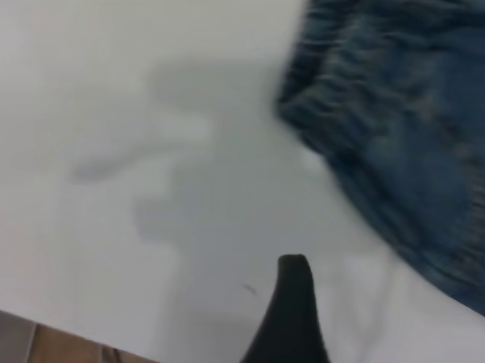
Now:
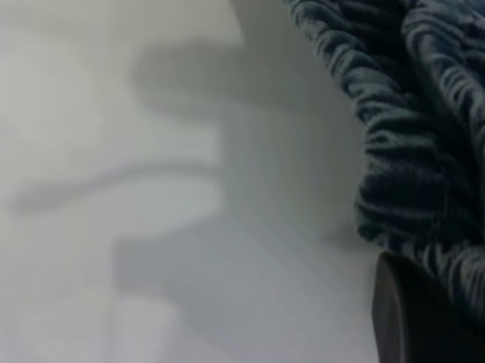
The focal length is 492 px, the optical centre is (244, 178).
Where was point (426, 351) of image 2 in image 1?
on the gripper
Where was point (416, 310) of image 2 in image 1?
on the gripper
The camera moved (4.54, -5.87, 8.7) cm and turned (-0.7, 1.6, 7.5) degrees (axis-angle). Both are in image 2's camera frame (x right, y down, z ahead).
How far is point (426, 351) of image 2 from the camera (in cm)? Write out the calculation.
In image 1: it moves with the camera, so can't triangulate
Depth by eye: about 8.5 cm
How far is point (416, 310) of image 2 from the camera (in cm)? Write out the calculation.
In image 1: it moves with the camera, so can't triangulate
Depth by eye: about 9.9 cm
